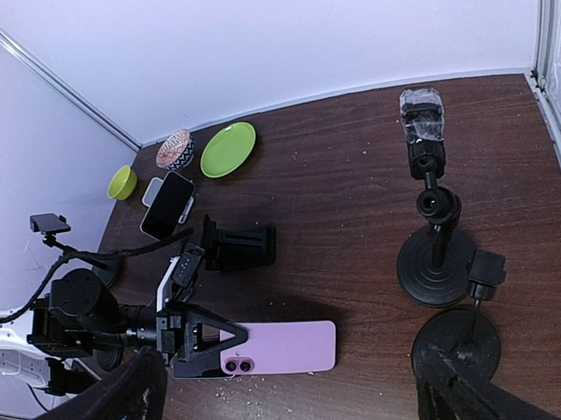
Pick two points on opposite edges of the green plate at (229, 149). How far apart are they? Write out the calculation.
Actual span ≈ 15.1 cm
Edge pixels: (204, 173), (251, 126)
Span in pixels = √((251 − 204)² + (173 − 126)²) = 66 px
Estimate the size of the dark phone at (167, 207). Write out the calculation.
Actual span ≈ 14.4 cm
Edge pixels: (152, 237), (183, 177)
Span in pixels = √((183 − 152)² + (237 − 177)²) = 68 px
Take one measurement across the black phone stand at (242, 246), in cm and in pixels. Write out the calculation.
Actual span ≈ 11.9 cm
Edge pixels: (202, 242), (276, 251)
Span in pixels = √((276 − 202)² + (251 − 242)²) = 75 px
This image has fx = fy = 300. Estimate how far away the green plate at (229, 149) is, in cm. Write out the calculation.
Distance from the camera = focal length × actual span / span in pixels = 300 × 15.1 / 66 = 68.6 cm
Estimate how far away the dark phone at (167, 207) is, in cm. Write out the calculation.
Distance from the camera = focal length × actual span / span in pixels = 300 × 14.4 / 68 = 63.5 cm
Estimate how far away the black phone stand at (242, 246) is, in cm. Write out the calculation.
Distance from the camera = focal length × actual span / span in pixels = 300 × 11.9 / 75 = 47.6 cm
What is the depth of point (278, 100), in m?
0.671
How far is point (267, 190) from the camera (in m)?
0.555
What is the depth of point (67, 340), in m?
0.268
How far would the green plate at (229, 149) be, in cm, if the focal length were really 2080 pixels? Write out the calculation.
Distance from the camera = focal length × actual span / span in pixels = 2080 × 15.1 / 66 = 475.9 cm
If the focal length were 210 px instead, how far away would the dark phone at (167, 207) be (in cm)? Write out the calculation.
Distance from the camera = focal length × actual span / span in pixels = 210 × 14.4 / 68 = 44.5 cm
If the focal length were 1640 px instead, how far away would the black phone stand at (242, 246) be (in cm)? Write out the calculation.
Distance from the camera = focal length × actual span / span in pixels = 1640 × 11.9 / 75 = 260.2 cm
